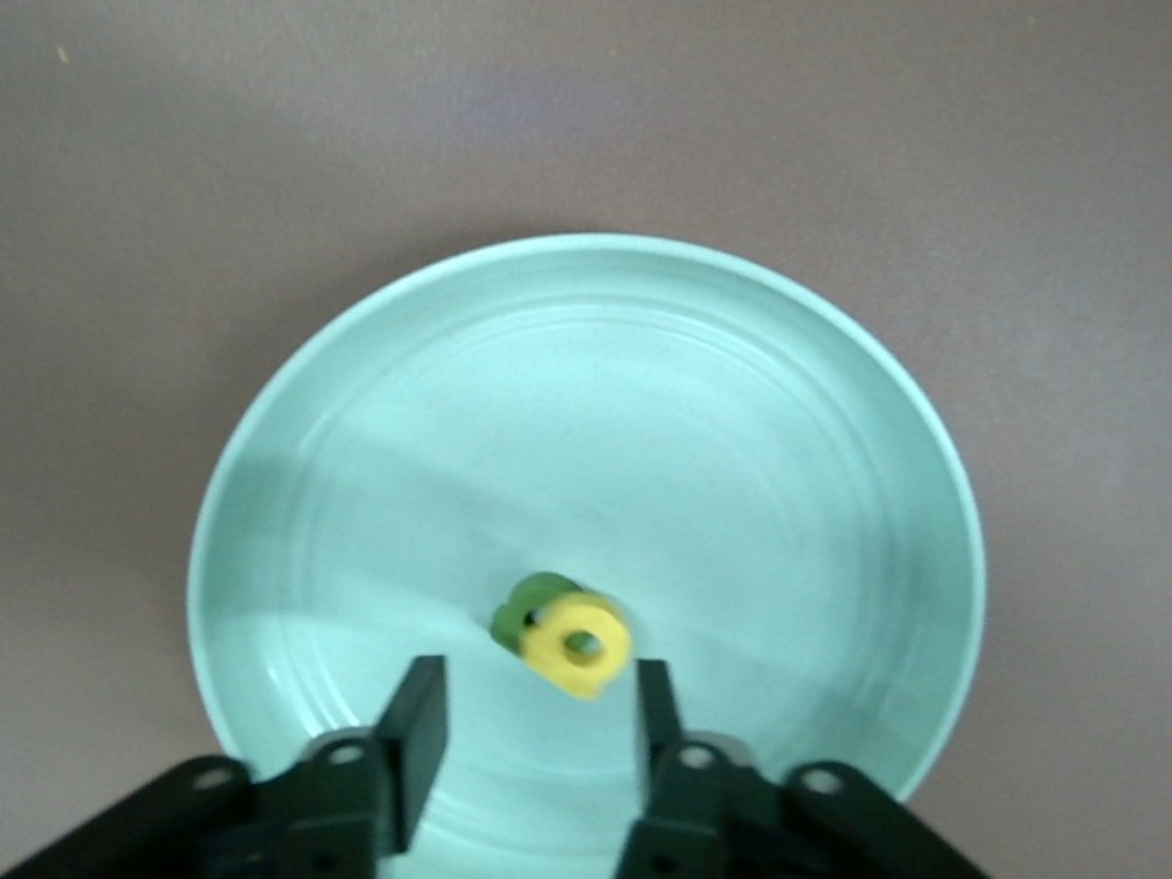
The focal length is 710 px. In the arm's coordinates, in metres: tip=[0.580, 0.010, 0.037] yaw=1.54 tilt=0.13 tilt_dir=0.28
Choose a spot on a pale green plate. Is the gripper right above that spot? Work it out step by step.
Pale green plate: pixel (733, 458)
Going straight down, the gripper lands at: (544, 653)
Offset right in the picture ≈ 0.052 m
Offset up in the picture ≈ 0.047 m
Picture right, in the arm's axes = (cos(yaw), sin(yaw)) = (cos(1.54), sin(1.54)) = (0.031, 1.000)
Picture up, in the arm's axes = (-sin(yaw), cos(yaw)) = (-1.000, 0.031)
Move = offset right · picture right + offset up · picture up = 0.052 · (0.031, 1.000) + 0.047 · (-1.000, 0.031) = (-0.045, 0.053) m
New position = tip + move = (0.580, 0.010) + (-0.045, 0.053) = (0.535, 0.063) m
Length of the move = √((-0.045)² + 0.053²) = 0.070 m
Lined up (within 0.02 m)? 0.070 ≥ 0.02, so no
